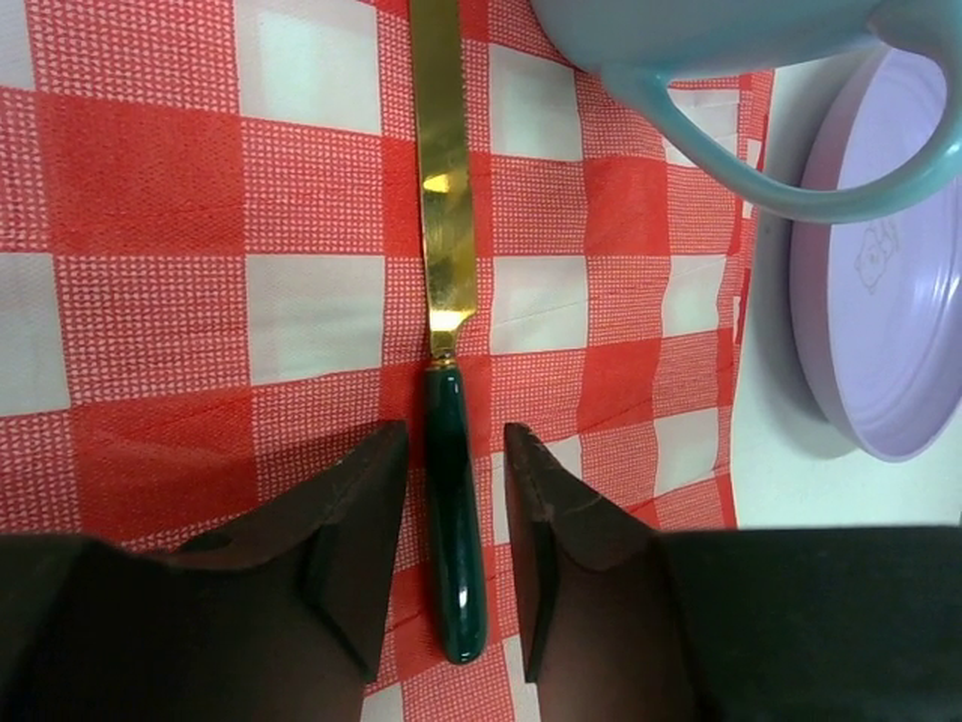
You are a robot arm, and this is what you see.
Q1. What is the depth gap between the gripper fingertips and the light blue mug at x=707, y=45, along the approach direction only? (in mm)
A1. The light blue mug at x=707, y=45: 55 mm.

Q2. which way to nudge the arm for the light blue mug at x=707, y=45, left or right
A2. Looks like right.

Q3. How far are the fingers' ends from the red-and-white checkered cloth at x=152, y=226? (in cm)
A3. The red-and-white checkered cloth at x=152, y=226 is 8.2 cm away.

